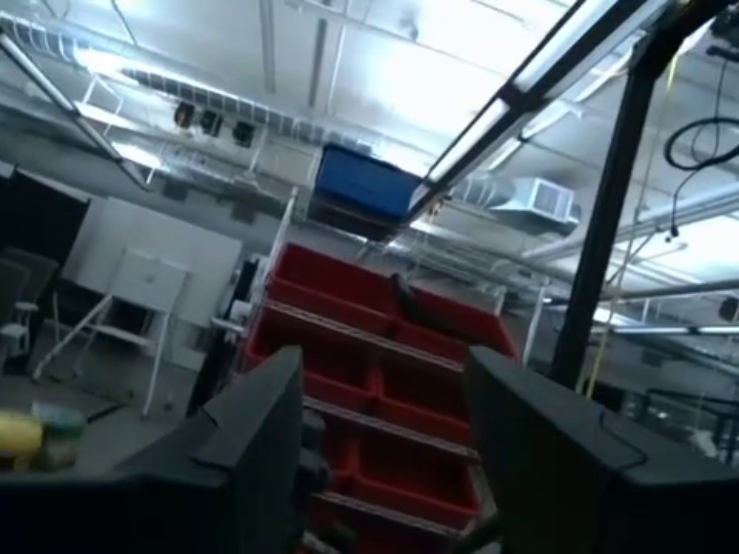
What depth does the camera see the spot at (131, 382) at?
The depth is 4.874m.
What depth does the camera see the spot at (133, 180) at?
The depth is 5.134m.
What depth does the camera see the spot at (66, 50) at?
The depth is 4.076m.
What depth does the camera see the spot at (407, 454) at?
The depth is 2.196m.
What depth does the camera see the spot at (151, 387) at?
The depth is 4.851m.
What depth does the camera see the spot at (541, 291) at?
The depth is 5.503m.
